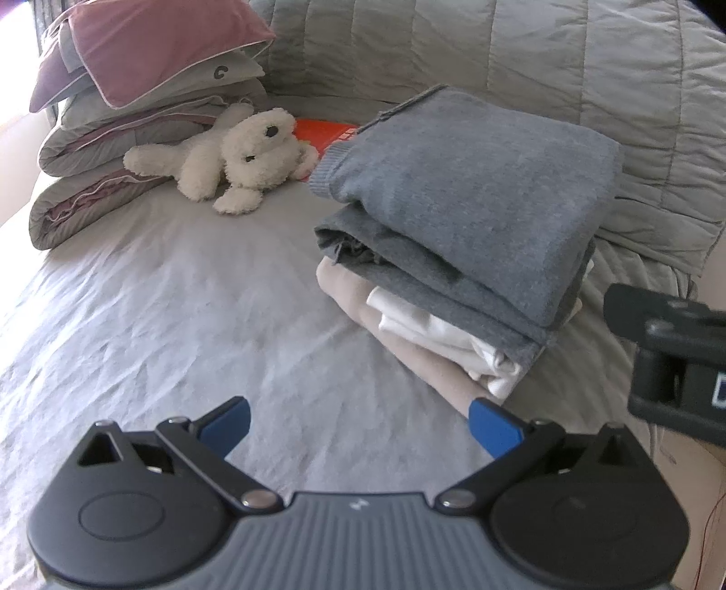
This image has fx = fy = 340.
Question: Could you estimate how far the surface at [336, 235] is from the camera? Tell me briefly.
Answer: 231mm, roughly.

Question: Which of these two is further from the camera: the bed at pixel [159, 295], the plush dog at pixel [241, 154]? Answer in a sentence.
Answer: My answer is the plush dog.

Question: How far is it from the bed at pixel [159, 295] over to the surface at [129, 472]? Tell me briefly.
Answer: Around 330mm.

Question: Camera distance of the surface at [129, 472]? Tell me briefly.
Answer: Somewhere near 59mm.

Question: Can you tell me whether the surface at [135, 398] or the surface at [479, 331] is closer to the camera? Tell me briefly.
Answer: Should be the surface at [479, 331].

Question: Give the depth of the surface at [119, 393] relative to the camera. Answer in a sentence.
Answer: I'd estimate 254mm.

